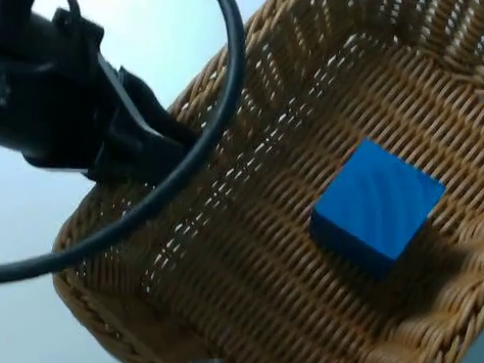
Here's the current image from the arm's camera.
Would shoving the blue cube seen at 371,210 leftward bring it closer to the middle of the picture? Answer: yes
Which half of a mirrored copy of this photo contains the part of the basket seen at 412,61, left or right? Answer: left
